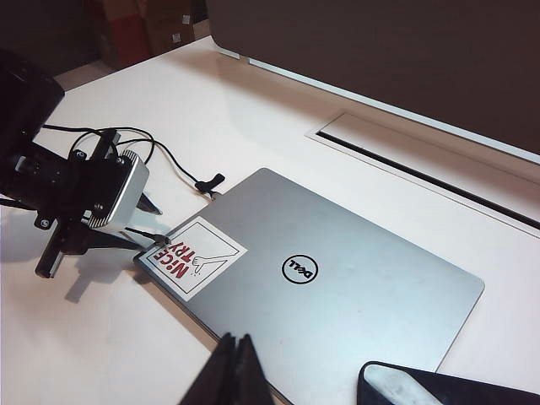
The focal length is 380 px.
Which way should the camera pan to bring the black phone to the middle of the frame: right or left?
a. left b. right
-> b
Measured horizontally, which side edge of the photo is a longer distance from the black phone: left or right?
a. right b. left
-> b
